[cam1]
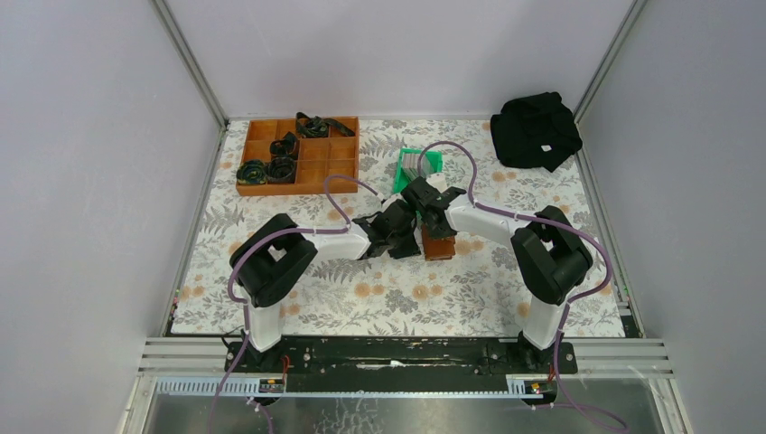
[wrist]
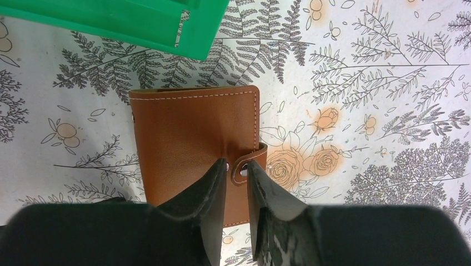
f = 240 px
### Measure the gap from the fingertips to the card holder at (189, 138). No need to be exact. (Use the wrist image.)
The card holder at (189, 138) lies roughly 33 millimetres from the fingertips.

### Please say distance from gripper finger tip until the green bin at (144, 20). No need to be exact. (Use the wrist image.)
The distance from the fingertips to the green bin at (144, 20) is 91 millimetres.

